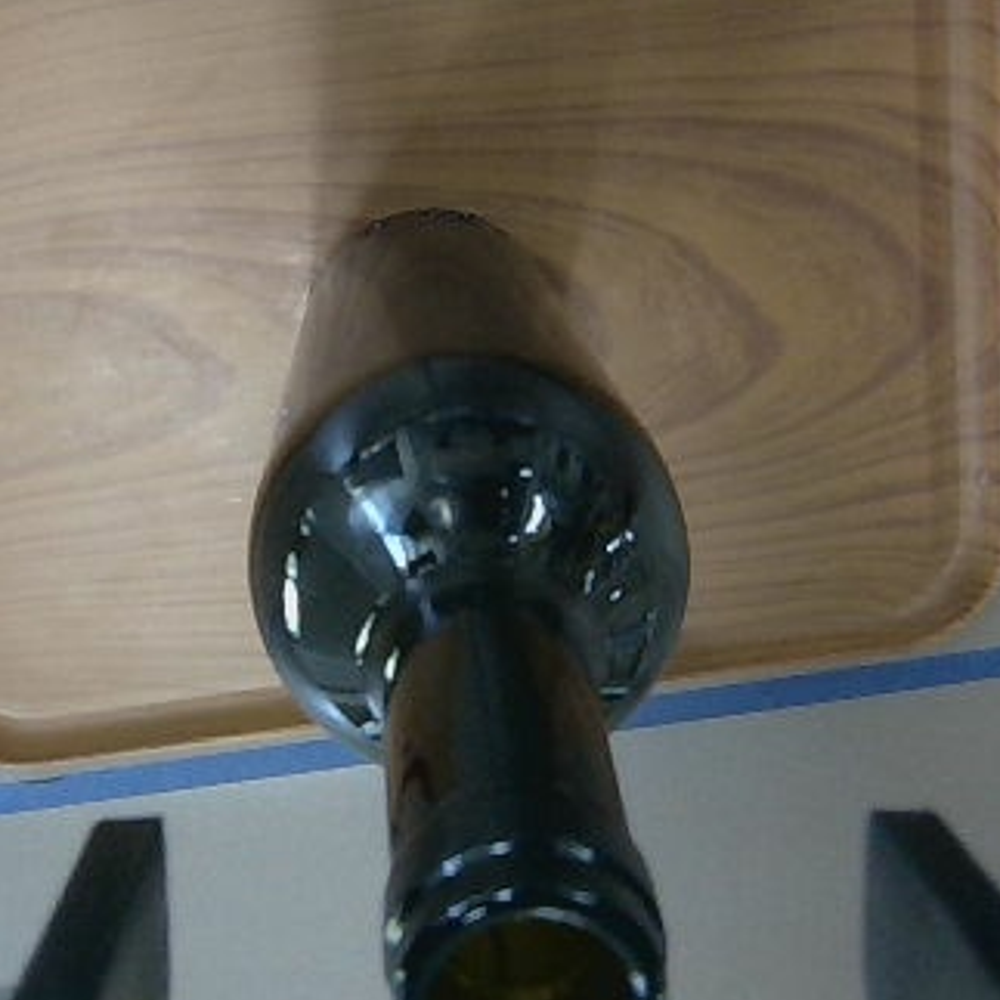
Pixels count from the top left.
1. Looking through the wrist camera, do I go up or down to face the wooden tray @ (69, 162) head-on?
Up.
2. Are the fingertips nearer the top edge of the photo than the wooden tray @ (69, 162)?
No.
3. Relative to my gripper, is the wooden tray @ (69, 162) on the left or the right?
Left.
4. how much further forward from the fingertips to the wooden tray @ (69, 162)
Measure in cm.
22 centimetres.
